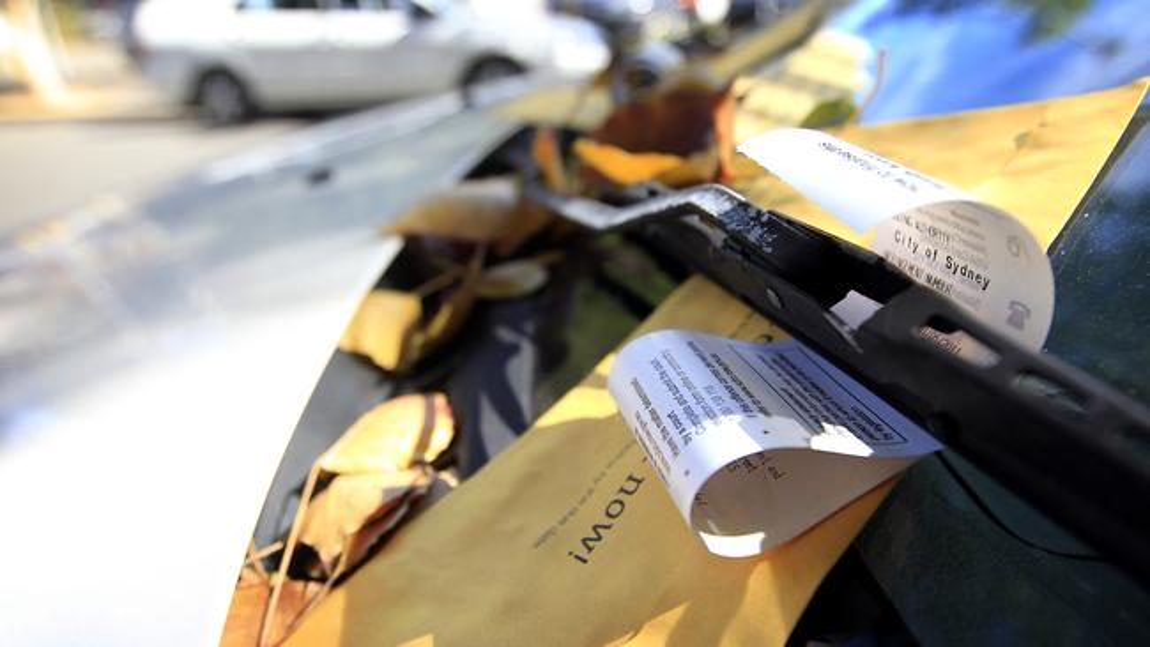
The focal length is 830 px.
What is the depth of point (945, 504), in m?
0.259
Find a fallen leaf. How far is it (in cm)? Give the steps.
Location: (475, 214)
Edge pixels: (383, 228), (545, 213)
Size in the image = √((545 - 383)² + (228 - 213)²) = 163 px
Actual size ≈ 9.1 cm
Distance = focal length × actual size / size in the image = 830 × 9.1 / 163 = 46.3 cm
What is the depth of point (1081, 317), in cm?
27.7
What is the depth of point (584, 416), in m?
0.318
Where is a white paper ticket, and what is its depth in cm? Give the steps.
Location: (756, 433)
Edge pixels: (611, 391), (901, 469)
Size in the image = √((901 - 611)² + (469 - 391)²) = 300 px
Actual size ≈ 9.2 cm
Distance = focal length × actual size / size in the image = 830 × 9.2 / 300 = 25.5 cm
